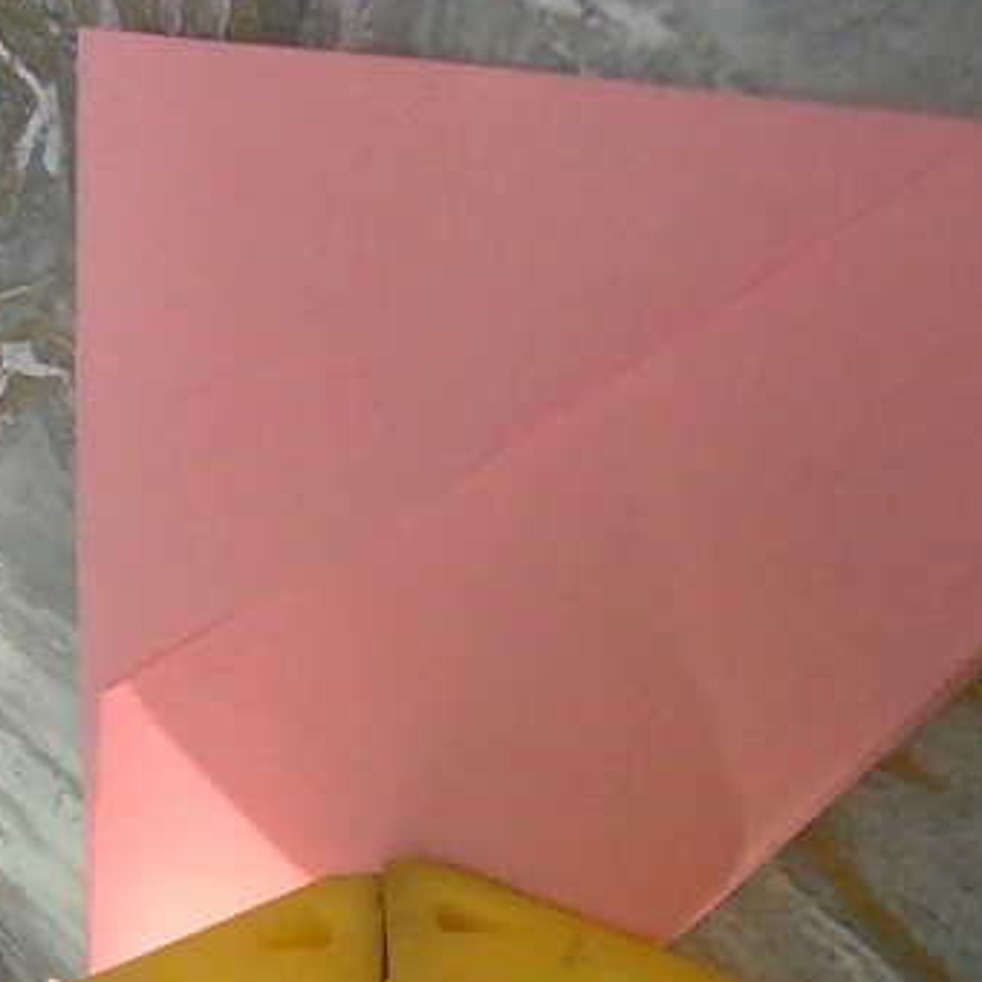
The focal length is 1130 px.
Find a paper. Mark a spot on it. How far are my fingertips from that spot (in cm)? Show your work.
Where the fingertips would meet: pixel (389, 922), depth ≈ 9.3 cm
Paper: pixel (576, 457), depth ≈ 7.2 cm
Ahead = object depth - fingertip depth = 7.2 - 9.3 = -2.1 cm
Right of the fingertips ≈ 1.2 cm
Down from the fingertips ≈ -3.8 cm
Distance = √(ahead² + right² + down²) = √((-2.1)² + 1.2² + (-3.8)²) = 4.5 cm
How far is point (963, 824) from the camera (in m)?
0.063
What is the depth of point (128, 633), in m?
0.111
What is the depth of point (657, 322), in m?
0.067
